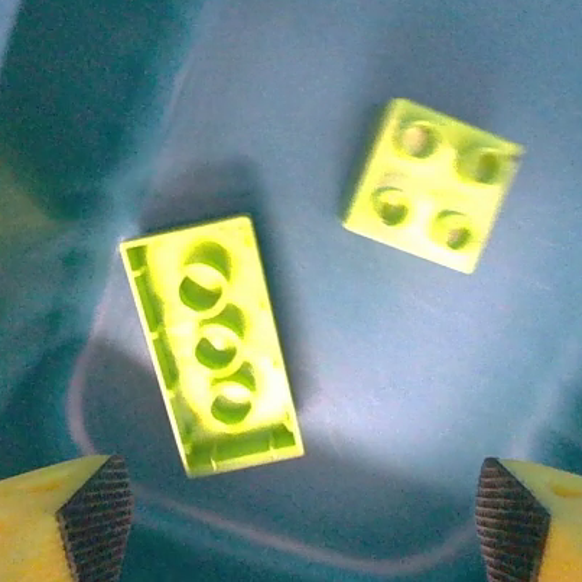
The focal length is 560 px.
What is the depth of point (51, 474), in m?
0.081
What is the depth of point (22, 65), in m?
0.082
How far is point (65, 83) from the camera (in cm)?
9.6
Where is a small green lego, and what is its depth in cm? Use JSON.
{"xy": [438, 174], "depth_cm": 12.8}
